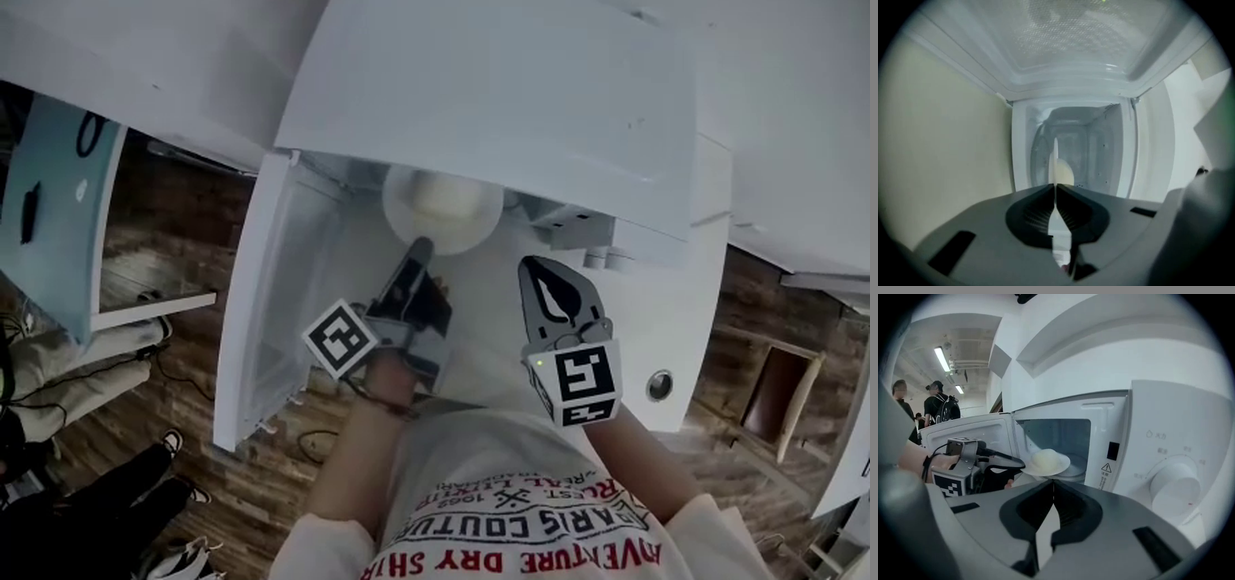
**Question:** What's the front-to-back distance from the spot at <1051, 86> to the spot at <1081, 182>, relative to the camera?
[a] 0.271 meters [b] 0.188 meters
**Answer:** a

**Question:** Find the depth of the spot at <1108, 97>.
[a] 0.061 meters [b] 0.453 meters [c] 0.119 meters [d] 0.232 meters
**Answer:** c

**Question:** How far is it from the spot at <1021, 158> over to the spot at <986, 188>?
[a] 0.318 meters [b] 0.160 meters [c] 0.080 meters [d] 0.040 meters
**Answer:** c

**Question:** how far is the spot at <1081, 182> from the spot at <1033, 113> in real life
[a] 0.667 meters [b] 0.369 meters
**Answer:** b

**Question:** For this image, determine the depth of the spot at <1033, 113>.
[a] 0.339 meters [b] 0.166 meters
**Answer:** b

